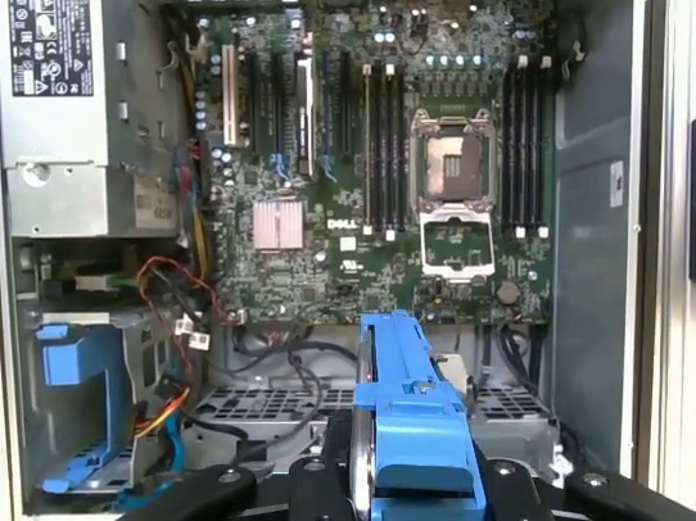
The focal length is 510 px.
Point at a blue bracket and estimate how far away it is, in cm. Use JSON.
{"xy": [428, 507], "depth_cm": 9.9}
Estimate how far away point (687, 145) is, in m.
0.484
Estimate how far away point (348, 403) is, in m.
0.442
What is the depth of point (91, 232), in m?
0.320
